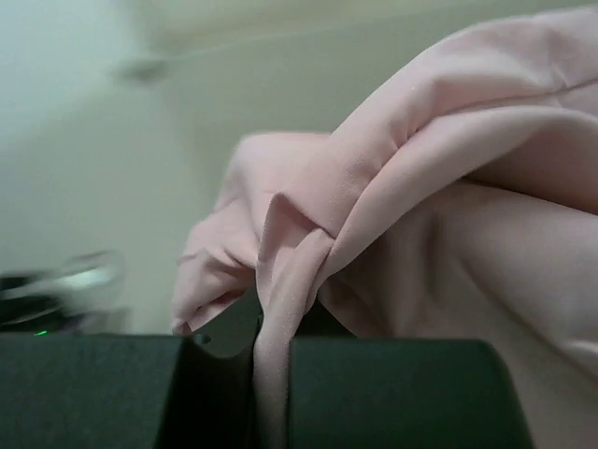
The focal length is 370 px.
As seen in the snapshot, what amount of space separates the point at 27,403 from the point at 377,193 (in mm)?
79

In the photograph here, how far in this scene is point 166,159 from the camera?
0.908 metres

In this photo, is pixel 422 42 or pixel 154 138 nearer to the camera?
pixel 422 42

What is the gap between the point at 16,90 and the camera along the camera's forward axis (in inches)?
25.33

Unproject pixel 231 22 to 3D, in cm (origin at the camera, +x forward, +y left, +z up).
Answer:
(65.4, 12.3, 37.3)

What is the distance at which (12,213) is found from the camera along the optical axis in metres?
0.668

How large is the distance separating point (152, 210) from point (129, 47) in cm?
36.4

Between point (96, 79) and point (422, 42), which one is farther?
point (96, 79)

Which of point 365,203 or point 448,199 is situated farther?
point 448,199

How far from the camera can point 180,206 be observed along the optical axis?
37.98 inches

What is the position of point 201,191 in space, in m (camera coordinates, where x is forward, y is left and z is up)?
(1.012, 0.271, 0.107)

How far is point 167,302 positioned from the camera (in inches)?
38.33

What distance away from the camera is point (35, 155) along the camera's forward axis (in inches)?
26.90

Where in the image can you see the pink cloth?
(403, 215)

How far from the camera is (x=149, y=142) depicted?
866mm

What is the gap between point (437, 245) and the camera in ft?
0.489

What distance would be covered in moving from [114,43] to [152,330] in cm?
68.0

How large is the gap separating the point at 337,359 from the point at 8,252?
2.753 feet
